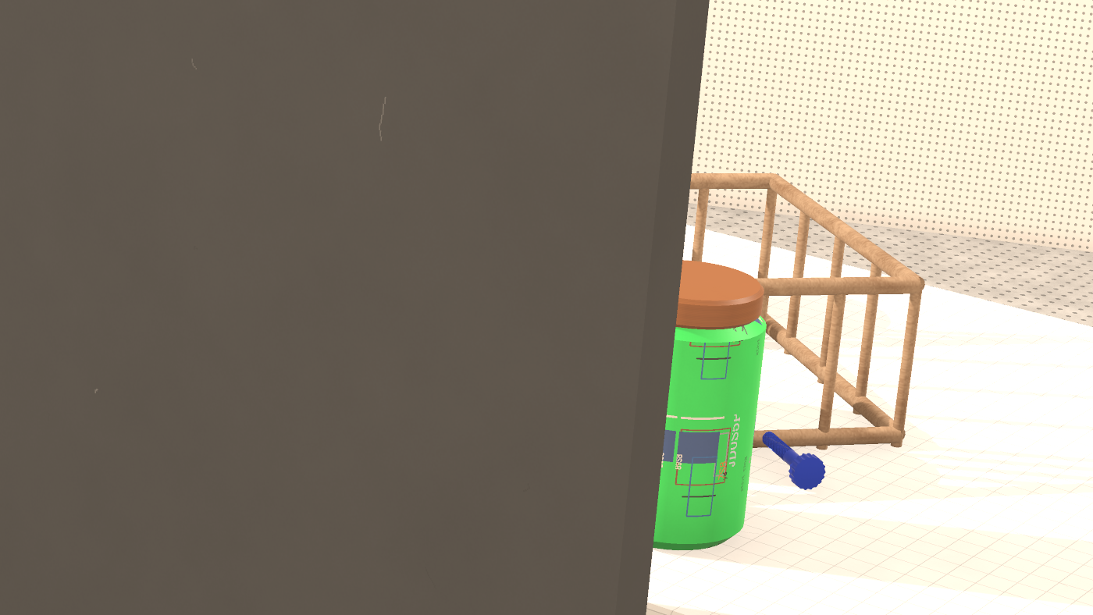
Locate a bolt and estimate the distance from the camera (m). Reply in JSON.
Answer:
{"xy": [800, 466], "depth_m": 1.500}

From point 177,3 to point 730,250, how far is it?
104.4 cm

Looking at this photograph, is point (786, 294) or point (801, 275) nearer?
point (786, 294)

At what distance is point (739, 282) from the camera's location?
140.2 centimetres

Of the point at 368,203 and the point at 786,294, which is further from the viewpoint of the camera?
the point at 786,294

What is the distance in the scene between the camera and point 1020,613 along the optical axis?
137.0 centimetres

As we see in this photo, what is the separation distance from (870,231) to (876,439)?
3.547 meters

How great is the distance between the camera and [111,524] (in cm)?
99.5

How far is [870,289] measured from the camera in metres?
1.544

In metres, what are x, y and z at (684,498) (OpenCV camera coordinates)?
(0.069, 0.095, 1.394)

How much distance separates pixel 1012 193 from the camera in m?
5.077

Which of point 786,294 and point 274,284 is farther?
point 786,294

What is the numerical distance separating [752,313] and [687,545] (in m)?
0.122

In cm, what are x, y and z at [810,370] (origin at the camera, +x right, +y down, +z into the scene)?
(16.0, 3.8, 168.9)

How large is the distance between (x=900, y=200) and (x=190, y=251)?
4239mm

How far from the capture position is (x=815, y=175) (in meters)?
5.124

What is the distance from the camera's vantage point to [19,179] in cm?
98.5

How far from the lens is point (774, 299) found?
1838 millimetres
